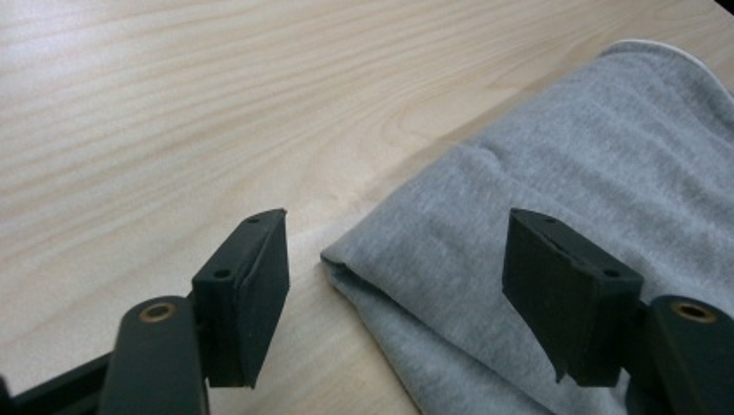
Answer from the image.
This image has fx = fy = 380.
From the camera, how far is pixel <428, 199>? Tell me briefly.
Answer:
Pixel <428, 199> sits 13.4 cm from the camera.
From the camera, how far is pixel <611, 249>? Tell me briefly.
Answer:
Pixel <611, 249> sits 12.7 cm from the camera.
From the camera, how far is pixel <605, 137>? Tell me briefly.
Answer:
Pixel <605, 137> sits 16.7 cm from the camera.
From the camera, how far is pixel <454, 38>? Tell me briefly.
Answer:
Pixel <454, 38> sits 23.4 cm from the camera.
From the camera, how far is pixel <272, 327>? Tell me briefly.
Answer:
Pixel <272, 327> sits 8.9 cm from the camera.
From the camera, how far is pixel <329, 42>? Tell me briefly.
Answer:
Pixel <329, 42> sits 20.1 cm from the camera.
